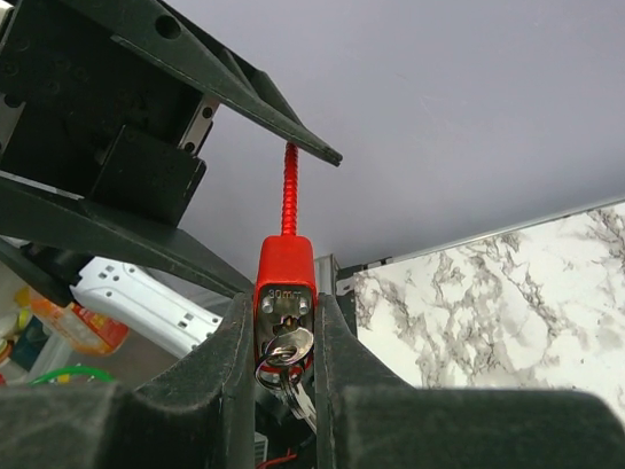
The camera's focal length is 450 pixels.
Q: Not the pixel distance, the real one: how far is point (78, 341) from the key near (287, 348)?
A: The actual distance between point (78, 341) and the key near (287, 348) is close to 72.3 cm.
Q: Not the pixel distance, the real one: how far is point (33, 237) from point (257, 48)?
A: The actual distance between point (33, 237) and point (257, 48) is close to 43.4 cm.
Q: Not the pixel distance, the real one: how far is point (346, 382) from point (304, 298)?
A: The actual distance between point (346, 382) and point (304, 298) is close to 5.0 cm.
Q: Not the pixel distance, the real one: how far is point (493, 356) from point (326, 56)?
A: The actual distance between point (493, 356) and point (326, 56) is close to 39.9 cm.
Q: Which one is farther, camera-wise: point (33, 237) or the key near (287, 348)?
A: From the camera's viewpoint, the farther of point (33, 237) and the key near (287, 348) is point (33, 237).
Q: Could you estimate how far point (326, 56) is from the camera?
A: From the lens, point (326, 56) is about 54.6 cm away.
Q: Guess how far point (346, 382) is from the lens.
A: The camera is separated from point (346, 382) by 7.7 cm.
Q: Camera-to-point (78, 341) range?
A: The photo places point (78, 341) at a depth of 72.4 cm.
